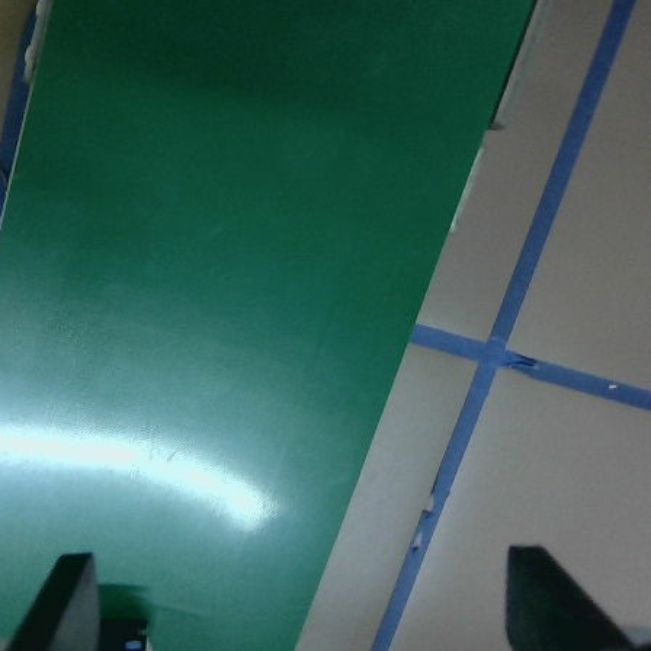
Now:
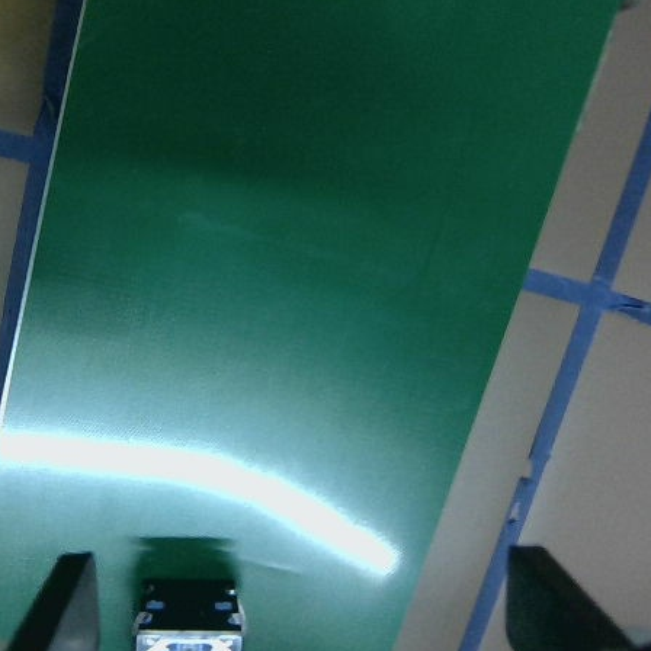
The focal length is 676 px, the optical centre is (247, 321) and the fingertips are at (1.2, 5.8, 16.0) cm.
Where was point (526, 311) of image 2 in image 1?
[429, 367]
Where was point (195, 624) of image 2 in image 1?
out of view
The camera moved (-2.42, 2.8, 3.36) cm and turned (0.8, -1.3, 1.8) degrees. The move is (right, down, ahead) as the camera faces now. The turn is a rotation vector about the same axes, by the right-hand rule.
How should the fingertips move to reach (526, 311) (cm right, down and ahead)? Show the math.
In image 1: (429, 367)
Lens distortion: small
Corrected for the turn = (429, 367) rotated by (-0.8, 1.3, -1.8) degrees = (447, 371)
Shift in x = 447 - 526 = -79 px
Pixels from centre = 447 - 247 = 200 px
Depth = (focal length * move right - pixels from centre * move ahead) / shift = (676 * (-2.42) - 200 * 3.36) / (-79) = (-1635.92 - 672) / (-79) = -2307.92 / (-79) = 29.2 cm
Right of the camera = (x - centre x) * depth / focal length = (526 - 247) * 29.2 / 676 = 12.1 cm
Down from the camera = (y - centre y) * depth / focal length = (311 - 321) * 29.2 / 676 = -0.4 cm
From the fingertips = (right, down, depth) - fingertips = (12.1, -0.4, 29.2) - (1.2, 5.8, 16.0) = (10.9, -6.2, 13.2) cm
Between the fingers? no
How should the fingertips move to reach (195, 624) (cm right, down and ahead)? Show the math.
In image 1: out of view, so can't triangulate
Depth ~ 21.9 cm
Right of the camera = (x - centre x) * depth / focal length = (195 - 247) * 21.9 / 676 = -1.7 cm
Down from the camera = (y - centre y) * depth / focal length = (624 - 321) * 21.9 / 676 = 9.8 cm
From the fingertips = (right, down, depth) - fingertips = (-1.7, 9.8, 21.9) - (1.2, 5.8, 16.0) = (-2.9, 4.0, 5.9) cm
Between the fingers? no
